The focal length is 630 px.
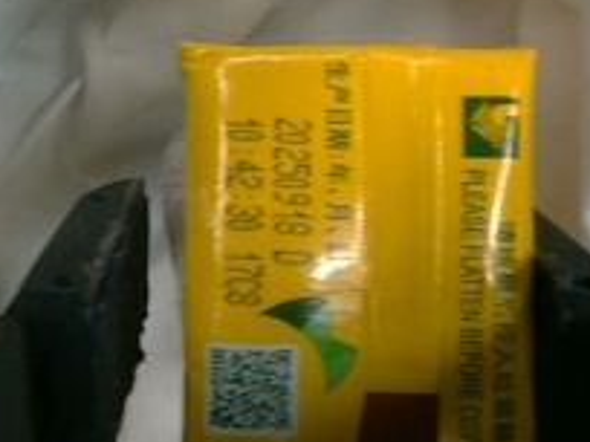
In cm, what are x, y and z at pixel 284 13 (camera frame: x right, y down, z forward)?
(-0.3, -5.4, 16.0)

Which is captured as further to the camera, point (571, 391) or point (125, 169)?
point (125, 169)

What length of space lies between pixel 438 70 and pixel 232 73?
0.075 feet

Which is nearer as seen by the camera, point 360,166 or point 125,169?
point 360,166

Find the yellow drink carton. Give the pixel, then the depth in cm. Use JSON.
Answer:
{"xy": [360, 287], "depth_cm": 7.3}

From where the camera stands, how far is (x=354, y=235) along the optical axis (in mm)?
72

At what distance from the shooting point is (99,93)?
151mm

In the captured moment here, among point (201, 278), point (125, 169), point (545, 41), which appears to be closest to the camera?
point (201, 278)

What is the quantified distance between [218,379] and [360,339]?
0.057 ft

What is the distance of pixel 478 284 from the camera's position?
0.07 m

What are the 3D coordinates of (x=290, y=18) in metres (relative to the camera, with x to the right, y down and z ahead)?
(-0.001, -0.052, 0.160)

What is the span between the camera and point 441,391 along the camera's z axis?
2.92 inches

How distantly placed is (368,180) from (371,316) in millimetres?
15

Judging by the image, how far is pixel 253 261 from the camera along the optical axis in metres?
0.06

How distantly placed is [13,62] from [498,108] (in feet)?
0.44

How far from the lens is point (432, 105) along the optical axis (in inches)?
2.79

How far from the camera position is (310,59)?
0.07m

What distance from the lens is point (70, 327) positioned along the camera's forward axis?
0.234 ft
